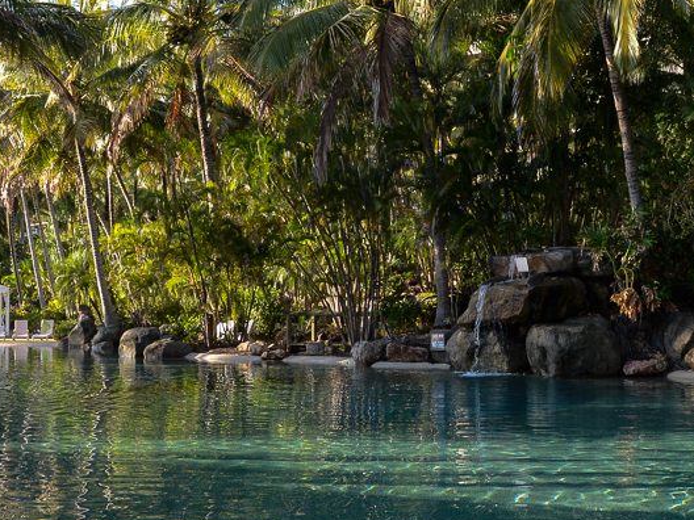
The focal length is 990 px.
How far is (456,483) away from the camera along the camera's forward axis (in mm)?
7732

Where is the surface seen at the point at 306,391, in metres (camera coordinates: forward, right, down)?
(15.80, -0.60, 2.07)

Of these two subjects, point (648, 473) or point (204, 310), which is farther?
point (204, 310)

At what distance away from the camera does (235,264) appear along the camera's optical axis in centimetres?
2634

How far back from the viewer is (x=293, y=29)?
21418 mm

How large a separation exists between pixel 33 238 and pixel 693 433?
41053 millimetres

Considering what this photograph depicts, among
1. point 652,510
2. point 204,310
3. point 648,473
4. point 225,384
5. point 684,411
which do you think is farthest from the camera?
point 204,310

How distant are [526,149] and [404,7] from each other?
3996 mm

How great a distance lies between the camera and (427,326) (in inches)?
991

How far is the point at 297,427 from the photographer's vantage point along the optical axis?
11315 millimetres

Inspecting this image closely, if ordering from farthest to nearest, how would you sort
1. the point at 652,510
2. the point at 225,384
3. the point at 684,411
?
1. the point at 225,384
2. the point at 684,411
3. the point at 652,510

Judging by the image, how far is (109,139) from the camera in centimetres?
3000

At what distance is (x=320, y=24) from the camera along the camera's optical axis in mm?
21461

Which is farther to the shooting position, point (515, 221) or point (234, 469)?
point (515, 221)

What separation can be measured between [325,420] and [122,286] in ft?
71.6

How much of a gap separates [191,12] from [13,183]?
48.5ft

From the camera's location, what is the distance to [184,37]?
27358 millimetres

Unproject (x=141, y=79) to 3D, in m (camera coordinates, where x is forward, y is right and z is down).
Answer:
(28.01, -5.57, -4.97)

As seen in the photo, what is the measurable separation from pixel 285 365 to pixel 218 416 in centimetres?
1041

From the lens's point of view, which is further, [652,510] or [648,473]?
[648,473]

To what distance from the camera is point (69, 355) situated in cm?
2960

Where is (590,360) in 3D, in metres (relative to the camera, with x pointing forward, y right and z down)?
(17.35, 4.34, 1.79)

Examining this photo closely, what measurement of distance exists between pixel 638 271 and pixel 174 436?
31.7ft
